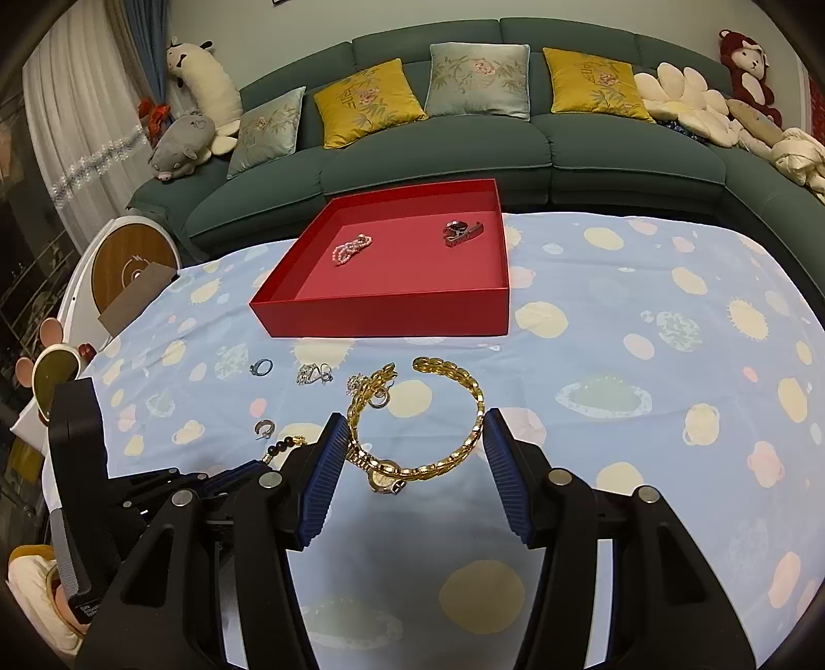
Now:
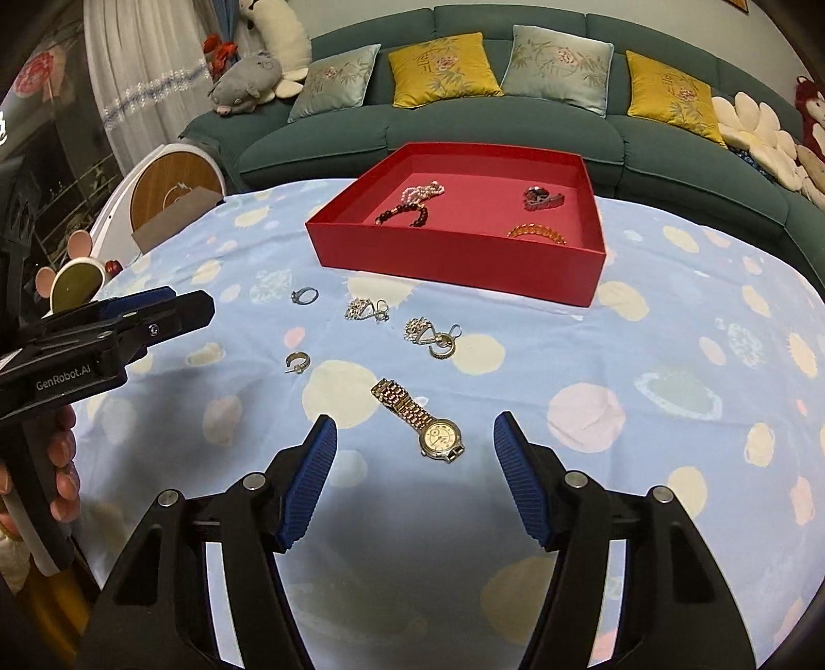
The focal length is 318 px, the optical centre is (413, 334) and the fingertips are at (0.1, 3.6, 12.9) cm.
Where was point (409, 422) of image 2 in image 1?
[359, 466]
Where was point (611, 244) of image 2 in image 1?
[529, 265]
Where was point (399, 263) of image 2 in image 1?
[335, 325]
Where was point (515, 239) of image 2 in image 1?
[427, 292]
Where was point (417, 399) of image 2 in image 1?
[363, 446]
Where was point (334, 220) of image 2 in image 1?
[272, 297]
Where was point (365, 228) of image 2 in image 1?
[298, 303]
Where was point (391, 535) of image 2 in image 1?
[357, 557]
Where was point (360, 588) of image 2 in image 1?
[340, 601]
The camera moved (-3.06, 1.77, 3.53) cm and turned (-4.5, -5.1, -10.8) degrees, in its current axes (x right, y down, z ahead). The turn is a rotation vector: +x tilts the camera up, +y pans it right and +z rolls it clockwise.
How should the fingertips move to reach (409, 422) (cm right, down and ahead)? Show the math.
Match in image 1: (359, 466)
Lens distortion: too large to triangulate
Estimated depth ≈ 17.4 cm
Right of the camera = (x − centre x) × depth / focal length = (409 − 413) × 17.4 / 318 = -0.2 cm
Down from the camera = (y − centre y) × depth / focal length = (422 − 334) × 17.4 / 318 = 4.8 cm
From the fingertips = (right, down, depth) − fingertips = (-0.2, 4.8, 17.4) − (0.1, 3.6, 12.9) = (-0.3, 1.2, 4.5) cm
If I closed now, would that point be between the fingertips? no
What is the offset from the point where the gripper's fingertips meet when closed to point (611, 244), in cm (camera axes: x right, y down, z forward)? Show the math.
Match in image 1: (529, 265)
Lens distortion: too large to triangulate
Estimated depth ≈ 25.8 cm
Right of the camera ≈ 19.4 cm
Down from the camera ≈ -8.8 cm
From the fingertips = (right, down, depth) − fingertips = (19.4, -8.8, 25.8) − (0.1, 3.6, 12.9) = (19.3, -12.4, 12.9) cm
If I closed now, would that point be between the fingertips? no
